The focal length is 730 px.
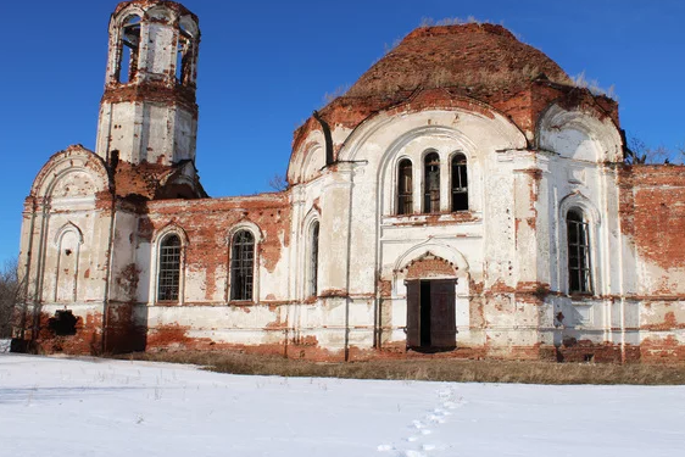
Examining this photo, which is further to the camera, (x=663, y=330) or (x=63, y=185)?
(x=63, y=185)

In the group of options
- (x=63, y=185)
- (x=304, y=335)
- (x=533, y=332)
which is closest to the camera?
(x=533, y=332)

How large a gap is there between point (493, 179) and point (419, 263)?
277cm

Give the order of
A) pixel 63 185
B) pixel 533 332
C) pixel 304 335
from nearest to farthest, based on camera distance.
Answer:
pixel 533 332 → pixel 304 335 → pixel 63 185

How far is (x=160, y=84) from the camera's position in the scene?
24.8 m

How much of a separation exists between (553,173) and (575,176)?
826mm

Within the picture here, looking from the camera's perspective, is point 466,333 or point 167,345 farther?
point 167,345

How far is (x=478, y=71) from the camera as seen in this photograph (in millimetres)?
19071

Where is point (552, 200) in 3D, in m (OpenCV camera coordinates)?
(5.19, -0.69, 17.73)

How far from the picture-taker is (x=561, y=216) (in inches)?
707

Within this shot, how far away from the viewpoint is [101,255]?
73.8 feet

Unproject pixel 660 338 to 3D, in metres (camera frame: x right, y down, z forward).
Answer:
(7.96, 2.75, 17.87)

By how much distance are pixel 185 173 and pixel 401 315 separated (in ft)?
35.1

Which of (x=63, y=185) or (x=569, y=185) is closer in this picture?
(x=569, y=185)

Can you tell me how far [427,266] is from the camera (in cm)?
1806

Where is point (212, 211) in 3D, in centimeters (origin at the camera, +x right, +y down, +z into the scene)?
(-402, -53, 2273)

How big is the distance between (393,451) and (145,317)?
18450 mm

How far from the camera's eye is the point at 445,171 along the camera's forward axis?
1842 cm

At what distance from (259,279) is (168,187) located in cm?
522

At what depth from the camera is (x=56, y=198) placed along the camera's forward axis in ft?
77.6

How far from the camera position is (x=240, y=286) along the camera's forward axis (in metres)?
22.2

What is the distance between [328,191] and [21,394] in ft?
35.8

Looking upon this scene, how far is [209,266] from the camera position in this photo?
22401mm
